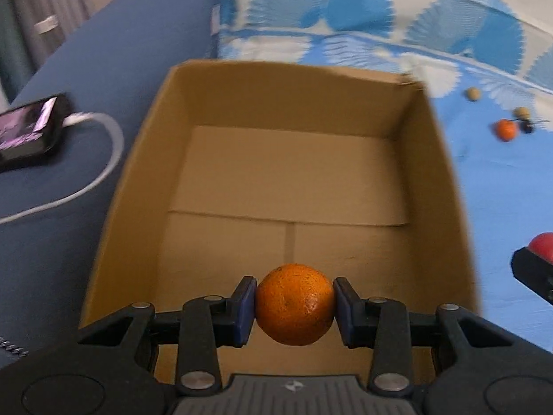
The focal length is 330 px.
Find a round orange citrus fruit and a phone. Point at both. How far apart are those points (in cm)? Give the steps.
Round orange citrus fruit: at (294, 297), depth ≈ 12.3 cm
Phone: at (18, 137), depth ≈ 21.4 cm
Offset across the image ≈ 27.0 cm
Depth offset = 21.4 - 12.3 = 9.1 cm
Straight-line distance = √(offset across the image² + depth offset²) = √(27.0² + 9.1²) = 28.5 cm
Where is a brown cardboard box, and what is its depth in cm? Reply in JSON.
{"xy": [255, 167], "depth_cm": 38.4}
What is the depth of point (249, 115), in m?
0.397
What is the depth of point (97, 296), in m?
0.202
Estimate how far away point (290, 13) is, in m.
0.531
